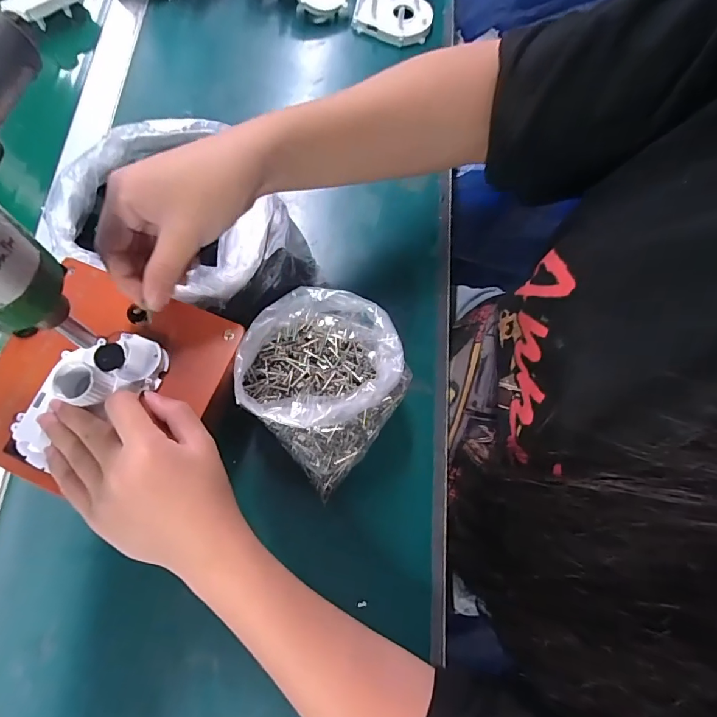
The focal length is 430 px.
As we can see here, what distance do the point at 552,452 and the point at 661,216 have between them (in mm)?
122

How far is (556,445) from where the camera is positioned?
0.229 meters

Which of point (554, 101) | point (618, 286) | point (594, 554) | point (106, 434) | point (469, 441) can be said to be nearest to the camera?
point (594, 554)

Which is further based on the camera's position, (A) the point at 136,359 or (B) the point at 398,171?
(B) the point at 398,171

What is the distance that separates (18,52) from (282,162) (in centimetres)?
13.1

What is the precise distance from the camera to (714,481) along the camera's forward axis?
181mm

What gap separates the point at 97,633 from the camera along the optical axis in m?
0.282

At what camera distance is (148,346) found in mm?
288

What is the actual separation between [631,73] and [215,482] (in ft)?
1.043

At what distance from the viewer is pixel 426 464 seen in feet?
1.120

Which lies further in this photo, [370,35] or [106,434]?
[370,35]

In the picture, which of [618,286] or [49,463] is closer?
[618,286]

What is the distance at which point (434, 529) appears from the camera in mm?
322

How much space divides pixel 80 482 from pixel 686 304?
1.051ft

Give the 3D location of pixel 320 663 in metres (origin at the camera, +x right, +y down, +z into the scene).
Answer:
(-0.023, 0.176, 0.238)

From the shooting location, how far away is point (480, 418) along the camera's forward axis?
36.5cm

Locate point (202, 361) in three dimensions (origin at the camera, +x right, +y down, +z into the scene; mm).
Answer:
(-111, 3, 296)

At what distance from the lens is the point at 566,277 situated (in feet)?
0.805

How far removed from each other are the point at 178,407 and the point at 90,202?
0.210m

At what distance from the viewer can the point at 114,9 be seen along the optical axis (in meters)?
0.502

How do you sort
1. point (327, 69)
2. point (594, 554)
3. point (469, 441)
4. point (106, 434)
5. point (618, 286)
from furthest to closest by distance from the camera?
point (327, 69) → point (469, 441) → point (106, 434) → point (618, 286) → point (594, 554)

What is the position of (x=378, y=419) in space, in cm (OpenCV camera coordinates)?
(1.3, 4.4, 30.7)

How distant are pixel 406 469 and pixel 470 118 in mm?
258
